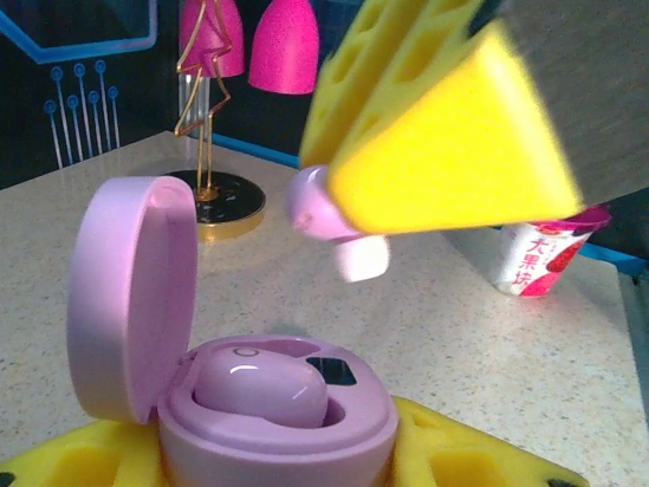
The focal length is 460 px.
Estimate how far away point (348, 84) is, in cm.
9.9
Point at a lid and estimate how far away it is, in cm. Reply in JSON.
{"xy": [128, 296], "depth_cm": 5.7}
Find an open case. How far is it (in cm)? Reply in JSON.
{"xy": [271, 449], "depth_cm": 5.9}
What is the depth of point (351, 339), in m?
0.405
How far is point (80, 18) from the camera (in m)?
0.597
